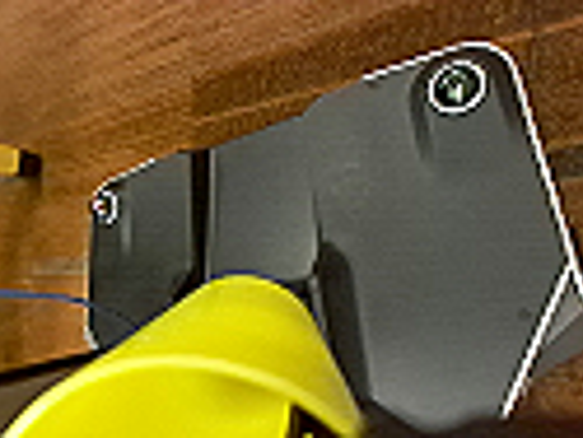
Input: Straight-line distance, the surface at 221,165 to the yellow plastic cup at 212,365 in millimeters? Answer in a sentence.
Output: That's roughly 557mm.
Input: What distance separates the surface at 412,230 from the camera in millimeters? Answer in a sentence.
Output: It's roughly 456mm from the lens.
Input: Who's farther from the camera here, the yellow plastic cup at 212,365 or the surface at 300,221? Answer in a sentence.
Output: It's the surface at 300,221.
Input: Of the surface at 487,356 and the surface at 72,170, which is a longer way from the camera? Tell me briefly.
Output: Farther: the surface at 72,170
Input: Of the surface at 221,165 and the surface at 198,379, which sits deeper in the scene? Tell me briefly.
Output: Probably the surface at 221,165.
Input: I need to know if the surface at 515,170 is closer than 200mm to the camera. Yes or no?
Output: No
